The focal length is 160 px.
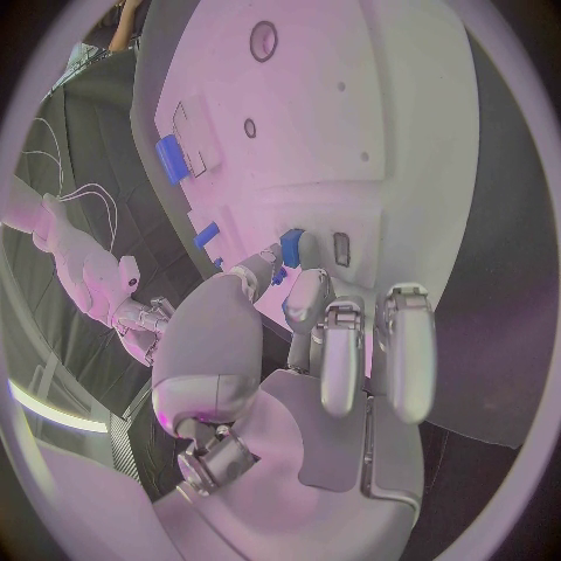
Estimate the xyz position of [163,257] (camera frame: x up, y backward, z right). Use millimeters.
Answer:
(136, -869, -804)

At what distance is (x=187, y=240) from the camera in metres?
0.481

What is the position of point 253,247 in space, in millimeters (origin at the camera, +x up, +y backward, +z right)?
(38, -201, -39)

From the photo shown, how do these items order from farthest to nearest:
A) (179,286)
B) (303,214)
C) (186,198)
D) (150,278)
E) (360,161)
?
(179,286), (150,278), (186,198), (303,214), (360,161)

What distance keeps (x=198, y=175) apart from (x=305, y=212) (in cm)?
13.3

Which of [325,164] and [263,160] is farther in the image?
[263,160]

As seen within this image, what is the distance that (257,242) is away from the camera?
7.37 inches

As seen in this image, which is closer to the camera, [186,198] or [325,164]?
[325,164]

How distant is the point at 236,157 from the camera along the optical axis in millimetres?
123

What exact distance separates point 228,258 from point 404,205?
0.805ft

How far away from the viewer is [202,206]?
0.230 m

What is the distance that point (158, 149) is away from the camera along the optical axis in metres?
0.155

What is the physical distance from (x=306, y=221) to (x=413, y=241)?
0.248 feet

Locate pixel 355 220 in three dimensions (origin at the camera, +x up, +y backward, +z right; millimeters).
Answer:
(32, -90, 46)

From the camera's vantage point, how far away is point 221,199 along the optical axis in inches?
7.29

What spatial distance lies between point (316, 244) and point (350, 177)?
5.0 centimetres

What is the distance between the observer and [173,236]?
0.897 m

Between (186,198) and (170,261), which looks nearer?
(186,198)

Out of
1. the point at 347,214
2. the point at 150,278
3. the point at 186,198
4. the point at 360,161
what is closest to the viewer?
the point at 360,161

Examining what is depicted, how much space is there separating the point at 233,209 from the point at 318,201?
120 millimetres

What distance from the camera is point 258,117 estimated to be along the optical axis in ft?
0.279

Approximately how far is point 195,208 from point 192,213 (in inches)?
0.58

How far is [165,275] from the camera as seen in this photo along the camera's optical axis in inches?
35.64
